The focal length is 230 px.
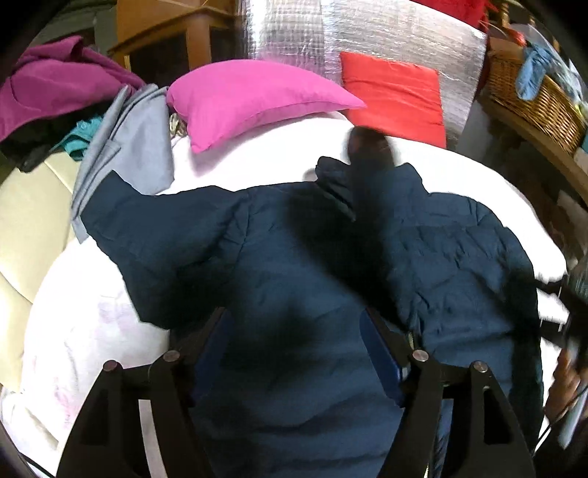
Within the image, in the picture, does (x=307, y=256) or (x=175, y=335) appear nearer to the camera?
(x=175, y=335)

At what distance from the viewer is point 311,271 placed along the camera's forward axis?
0.237m

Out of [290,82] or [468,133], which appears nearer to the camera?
[290,82]

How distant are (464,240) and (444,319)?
0.139m

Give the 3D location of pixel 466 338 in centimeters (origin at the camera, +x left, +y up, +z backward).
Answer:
(-18.8, -9.4, -17.7)

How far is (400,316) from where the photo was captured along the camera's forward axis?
0.671 feet

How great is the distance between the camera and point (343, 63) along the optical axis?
23.58 inches

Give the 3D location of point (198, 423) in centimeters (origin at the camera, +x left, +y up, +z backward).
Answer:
(8.2, -14.9, -14.1)

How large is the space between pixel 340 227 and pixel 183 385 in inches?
9.82

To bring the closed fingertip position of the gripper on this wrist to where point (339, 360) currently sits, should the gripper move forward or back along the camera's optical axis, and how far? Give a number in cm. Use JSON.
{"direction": "forward", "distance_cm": 4.7}

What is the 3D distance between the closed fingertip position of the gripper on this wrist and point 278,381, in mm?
83

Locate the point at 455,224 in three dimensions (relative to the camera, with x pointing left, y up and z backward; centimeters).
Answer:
(-24.7, 4.2, -27.5)

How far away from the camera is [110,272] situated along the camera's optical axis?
252 mm

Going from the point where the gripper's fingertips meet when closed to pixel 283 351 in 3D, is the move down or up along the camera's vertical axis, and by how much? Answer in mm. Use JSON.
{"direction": "down", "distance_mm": 52}

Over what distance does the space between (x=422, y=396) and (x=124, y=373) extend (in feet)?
0.360

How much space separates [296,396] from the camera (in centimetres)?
15.6

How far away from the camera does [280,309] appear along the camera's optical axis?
0.208 meters

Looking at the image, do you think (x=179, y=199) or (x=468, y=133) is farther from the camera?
(x=468, y=133)

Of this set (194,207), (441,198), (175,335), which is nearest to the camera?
(175,335)

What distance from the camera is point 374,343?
0.301 feet

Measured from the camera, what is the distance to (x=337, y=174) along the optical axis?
0.301m

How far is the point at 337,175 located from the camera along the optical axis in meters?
0.300

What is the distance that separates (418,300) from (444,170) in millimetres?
408

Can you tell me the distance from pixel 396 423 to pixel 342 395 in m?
0.056

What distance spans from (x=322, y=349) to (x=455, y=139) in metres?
1.091

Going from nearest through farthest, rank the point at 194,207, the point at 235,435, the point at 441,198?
the point at 235,435, the point at 194,207, the point at 441,198

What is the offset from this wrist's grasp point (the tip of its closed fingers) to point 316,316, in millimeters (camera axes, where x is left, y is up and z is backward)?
(-23, -26, -75)
